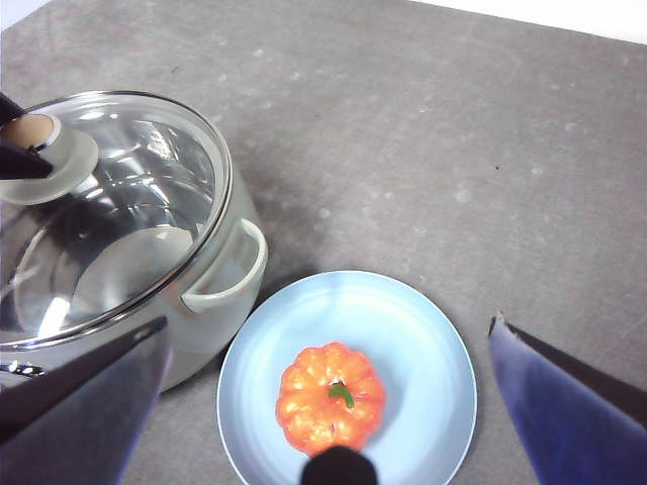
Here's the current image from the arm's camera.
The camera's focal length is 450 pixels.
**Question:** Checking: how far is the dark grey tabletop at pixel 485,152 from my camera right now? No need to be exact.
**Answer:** about 0.50m

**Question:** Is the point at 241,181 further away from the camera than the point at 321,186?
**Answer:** no

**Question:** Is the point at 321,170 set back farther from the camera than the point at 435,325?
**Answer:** yes

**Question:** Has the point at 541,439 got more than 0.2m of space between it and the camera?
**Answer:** no

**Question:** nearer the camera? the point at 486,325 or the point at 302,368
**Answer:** the point at 302,368

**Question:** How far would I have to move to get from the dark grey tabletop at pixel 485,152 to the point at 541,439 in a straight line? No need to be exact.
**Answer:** about 0.44m

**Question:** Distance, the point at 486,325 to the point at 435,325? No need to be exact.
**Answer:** about 0.05m

